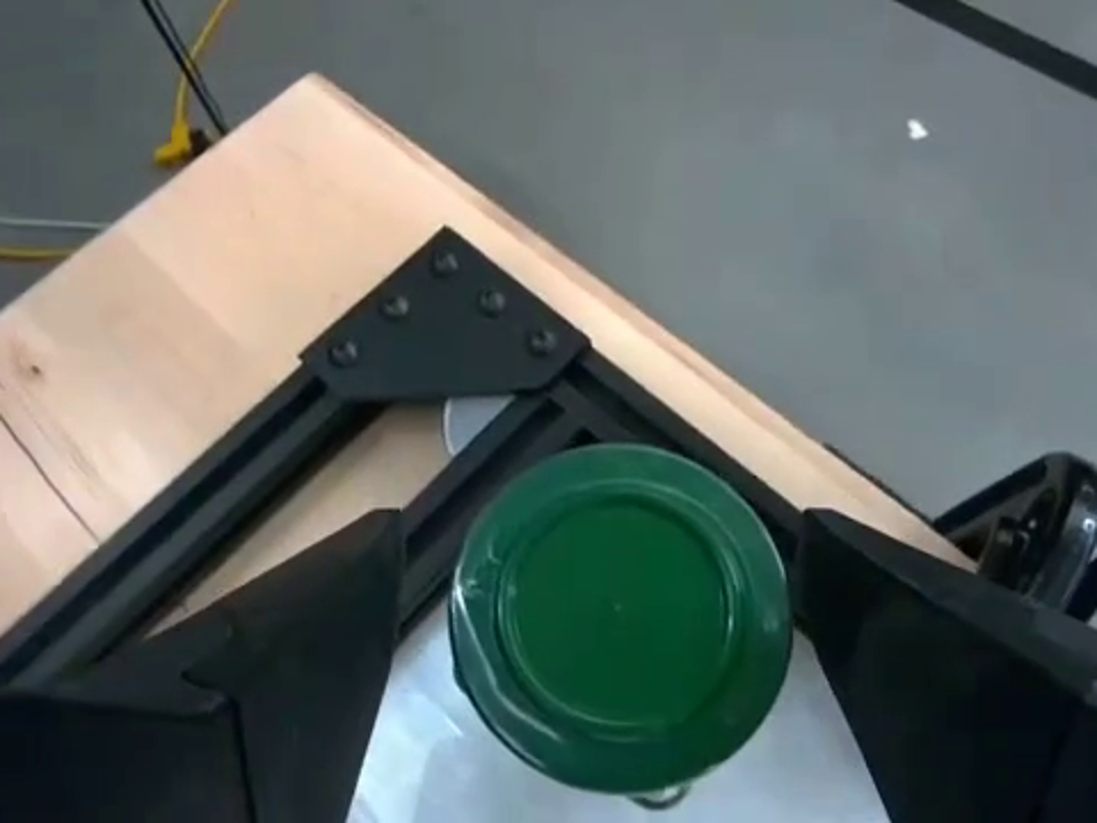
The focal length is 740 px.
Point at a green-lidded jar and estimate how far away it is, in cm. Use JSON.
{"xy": [620, 606], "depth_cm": 9.7}
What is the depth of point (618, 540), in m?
0.100
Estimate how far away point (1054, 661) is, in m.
0.063
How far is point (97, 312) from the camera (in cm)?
26.2
